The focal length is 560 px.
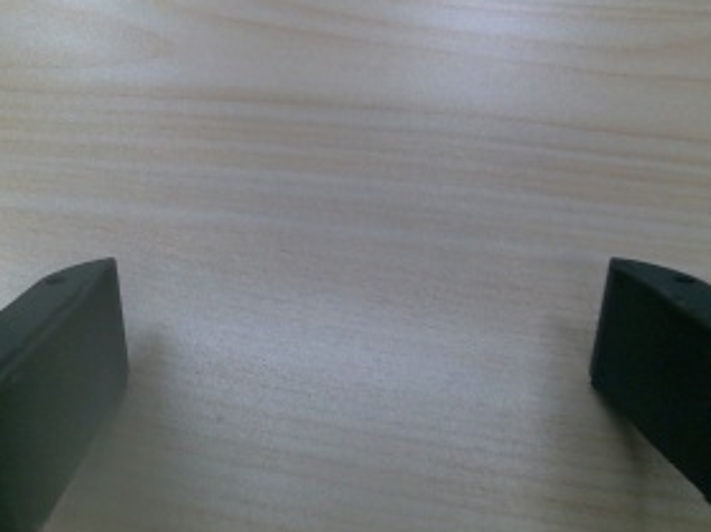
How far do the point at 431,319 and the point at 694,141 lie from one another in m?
0.077

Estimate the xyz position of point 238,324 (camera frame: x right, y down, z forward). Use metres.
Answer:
(-0.022, 0.011, 0.102)

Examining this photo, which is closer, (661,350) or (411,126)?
(661,350)

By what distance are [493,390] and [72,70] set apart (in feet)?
0.392

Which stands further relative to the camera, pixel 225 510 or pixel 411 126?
pixel 411 126

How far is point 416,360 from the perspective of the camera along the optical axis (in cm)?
10.3

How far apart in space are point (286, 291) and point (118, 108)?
6.2cm

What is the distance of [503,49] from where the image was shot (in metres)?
0.140

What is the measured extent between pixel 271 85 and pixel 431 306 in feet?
0.214

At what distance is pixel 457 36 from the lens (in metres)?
0.141

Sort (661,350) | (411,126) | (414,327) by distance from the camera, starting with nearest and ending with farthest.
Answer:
(661,350)
(414,327)
(411,126)

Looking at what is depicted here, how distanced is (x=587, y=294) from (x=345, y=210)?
0.050 meters

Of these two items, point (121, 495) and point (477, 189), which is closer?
point (121, 495)

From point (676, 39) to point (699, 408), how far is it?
111 millimetres

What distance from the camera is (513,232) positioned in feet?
0.383

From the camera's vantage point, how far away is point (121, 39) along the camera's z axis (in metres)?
0.134

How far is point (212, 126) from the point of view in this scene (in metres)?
0.123

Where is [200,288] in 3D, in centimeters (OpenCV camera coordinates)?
(-3.0, 0.4, 10.5)

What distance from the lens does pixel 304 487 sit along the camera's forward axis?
0.302ft

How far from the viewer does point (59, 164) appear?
11.6 cm

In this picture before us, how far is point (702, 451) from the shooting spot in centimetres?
7.3

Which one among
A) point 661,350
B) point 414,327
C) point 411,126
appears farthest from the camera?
point 411,126

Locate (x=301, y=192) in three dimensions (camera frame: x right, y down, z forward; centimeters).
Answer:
(-1.2, -1.6, 11.7)
